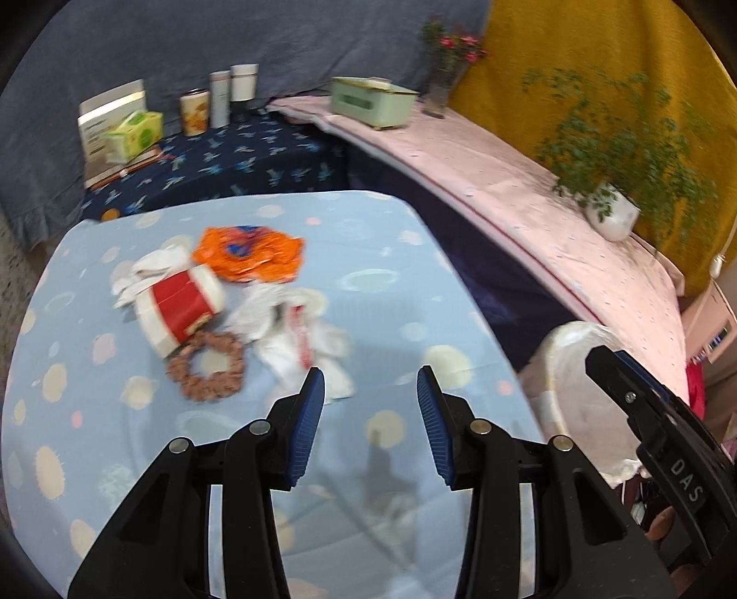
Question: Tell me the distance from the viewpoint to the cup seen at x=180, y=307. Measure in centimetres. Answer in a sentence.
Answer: Looking through the camera, the cup seen at x=180, y=307 is about 21.6 cm away.

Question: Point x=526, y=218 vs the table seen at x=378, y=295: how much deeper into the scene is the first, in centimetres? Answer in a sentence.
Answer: From the viewpoint, point x=526, y=218 is farther than the table seen at x=378, y=295 by approximately 14.8 cm.

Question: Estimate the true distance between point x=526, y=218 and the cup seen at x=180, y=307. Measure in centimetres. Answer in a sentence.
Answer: The real-world distance between point x=526, y=218 and the cup seen at x=180, y=307 is approximately 55.7 cm.

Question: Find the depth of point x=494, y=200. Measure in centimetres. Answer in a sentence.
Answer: In this image, the depth of point x=494, y=200 is roughly 45.4 cm.

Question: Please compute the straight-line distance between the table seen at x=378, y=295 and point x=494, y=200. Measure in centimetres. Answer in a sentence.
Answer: The straight-line distance between the table seen at x=378, y=295 and point x=494, y=200 is 30.8 cm.

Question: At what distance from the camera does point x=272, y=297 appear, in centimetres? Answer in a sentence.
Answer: Looking through the camera, point x=272, y=297 is about 22.8 cm away.

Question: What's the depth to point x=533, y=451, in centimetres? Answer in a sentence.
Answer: Point x=533, y=451 sits 6.7 cm from the camera.

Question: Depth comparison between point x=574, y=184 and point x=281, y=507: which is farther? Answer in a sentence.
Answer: When point x=574, y=184 and point x=281, y=507 are compared by camera distance, the farther is point x=574, y=184.

